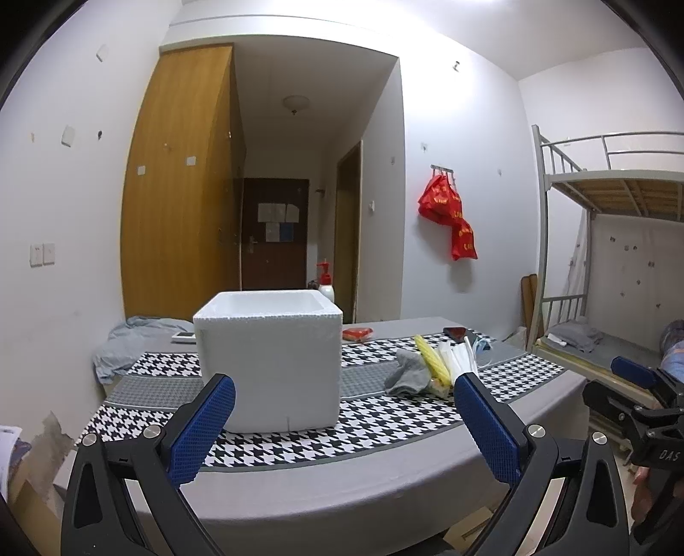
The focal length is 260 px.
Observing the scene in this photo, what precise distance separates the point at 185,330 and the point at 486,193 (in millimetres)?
2357

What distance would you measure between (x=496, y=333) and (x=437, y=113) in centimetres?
191.4

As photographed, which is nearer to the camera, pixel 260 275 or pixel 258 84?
pixel 258 84

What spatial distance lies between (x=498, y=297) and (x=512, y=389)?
6.290ft

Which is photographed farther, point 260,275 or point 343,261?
point 260,275

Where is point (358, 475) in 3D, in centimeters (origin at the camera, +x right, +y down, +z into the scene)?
(1.6, 19.5, 24.3)

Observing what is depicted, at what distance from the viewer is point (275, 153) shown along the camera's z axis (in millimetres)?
3658

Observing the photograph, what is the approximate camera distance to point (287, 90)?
196.5 cm

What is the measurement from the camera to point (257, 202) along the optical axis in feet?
12.28

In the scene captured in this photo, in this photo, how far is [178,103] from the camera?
111.5 cm

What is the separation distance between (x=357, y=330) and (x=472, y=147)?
1913mm

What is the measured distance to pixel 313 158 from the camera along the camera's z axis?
384.0cm

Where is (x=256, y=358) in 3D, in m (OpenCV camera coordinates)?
(-0.102, 0.070, 0.288)

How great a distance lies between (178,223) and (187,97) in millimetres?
903

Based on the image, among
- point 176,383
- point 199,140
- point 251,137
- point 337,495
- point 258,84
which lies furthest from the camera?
point 251,137

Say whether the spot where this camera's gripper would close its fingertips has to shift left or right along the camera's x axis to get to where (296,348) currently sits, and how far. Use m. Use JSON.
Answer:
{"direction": "left", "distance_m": 0.056}

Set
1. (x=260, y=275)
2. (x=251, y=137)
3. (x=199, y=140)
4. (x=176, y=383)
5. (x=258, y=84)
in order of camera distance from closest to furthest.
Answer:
(x=176, y=383) → (x=199, y=140) → (x=258, y=84) → (x=251, y=137) → (x=260, y=275)

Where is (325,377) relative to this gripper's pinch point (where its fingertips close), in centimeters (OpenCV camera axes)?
(-2.4, 6.5, 19.2)

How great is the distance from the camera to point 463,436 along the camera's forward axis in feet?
0.97

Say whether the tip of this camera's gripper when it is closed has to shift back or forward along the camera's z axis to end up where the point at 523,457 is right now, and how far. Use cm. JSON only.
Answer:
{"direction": "back", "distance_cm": 7.4}

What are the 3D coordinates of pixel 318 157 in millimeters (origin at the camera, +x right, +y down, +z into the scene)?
(-422, -2288, 3858)

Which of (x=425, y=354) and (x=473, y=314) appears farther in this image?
(x=473, y=314)

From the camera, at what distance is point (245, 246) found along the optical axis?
3824mm

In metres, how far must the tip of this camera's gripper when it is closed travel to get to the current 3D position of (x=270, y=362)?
0.19

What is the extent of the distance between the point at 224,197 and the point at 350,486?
2499 millimetres

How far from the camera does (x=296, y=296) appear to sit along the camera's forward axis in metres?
0.45

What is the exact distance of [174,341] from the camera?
23.08 inches
